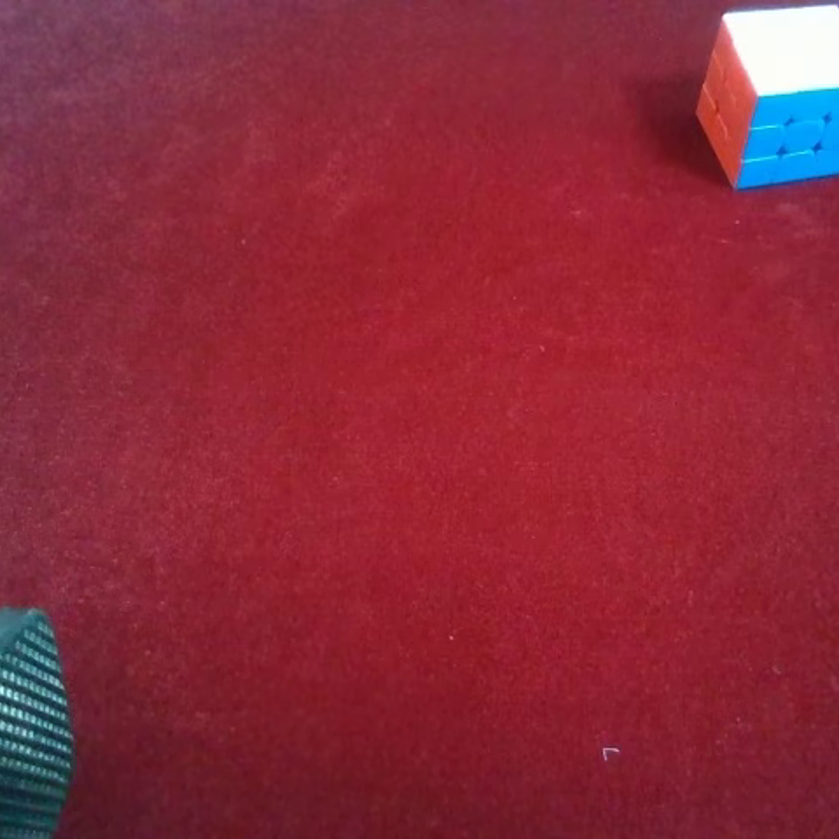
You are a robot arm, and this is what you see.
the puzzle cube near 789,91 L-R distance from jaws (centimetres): right 14
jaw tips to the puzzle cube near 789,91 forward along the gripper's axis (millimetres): 374
